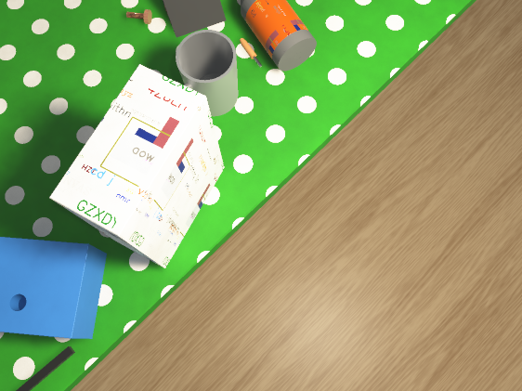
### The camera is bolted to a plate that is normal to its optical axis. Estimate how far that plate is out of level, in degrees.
16°.

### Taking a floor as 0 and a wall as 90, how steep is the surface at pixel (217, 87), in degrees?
88°.

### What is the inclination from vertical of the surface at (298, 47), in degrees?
1°.

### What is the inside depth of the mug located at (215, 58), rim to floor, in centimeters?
9 centimeters.

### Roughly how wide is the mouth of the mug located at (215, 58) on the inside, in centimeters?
6 centimeters.

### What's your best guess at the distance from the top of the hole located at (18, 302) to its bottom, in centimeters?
2 centimeters.

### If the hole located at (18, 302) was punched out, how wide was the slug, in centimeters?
2 centimeters.

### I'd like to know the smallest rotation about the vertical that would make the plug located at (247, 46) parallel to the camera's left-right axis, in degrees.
57°.

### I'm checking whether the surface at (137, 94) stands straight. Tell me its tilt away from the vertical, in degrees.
90°.

